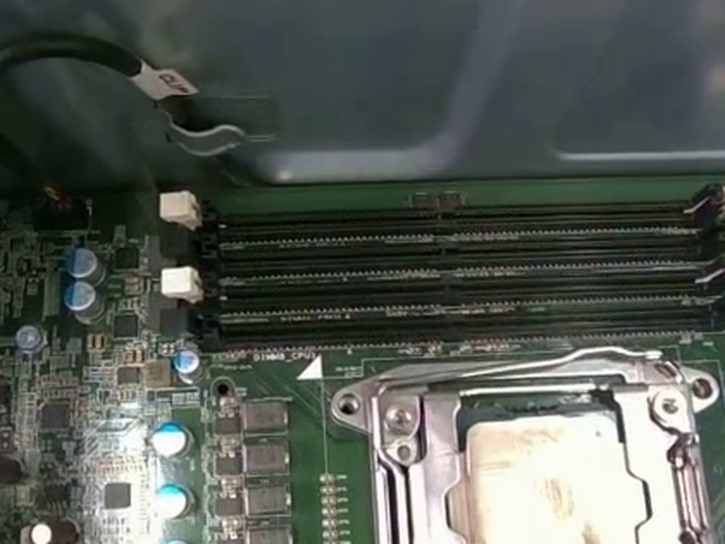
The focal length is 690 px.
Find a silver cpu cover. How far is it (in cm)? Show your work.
Location: (421, 501)
Edge pixels: (376, 525), (704, 494)
Size in pixels = sqrt((704 - 376)**2 + (525 - 494)**2) = 329 px
Real size ~ 8.2 cm
Distance = focal length * real size / size in pixels = 690 * 8.2 / 329 = 17.2 cm
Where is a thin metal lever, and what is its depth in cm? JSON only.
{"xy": [543, 362], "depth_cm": 17.9}
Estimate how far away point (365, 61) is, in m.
0.149
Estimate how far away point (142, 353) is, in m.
0.178
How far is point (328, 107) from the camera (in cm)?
16.4
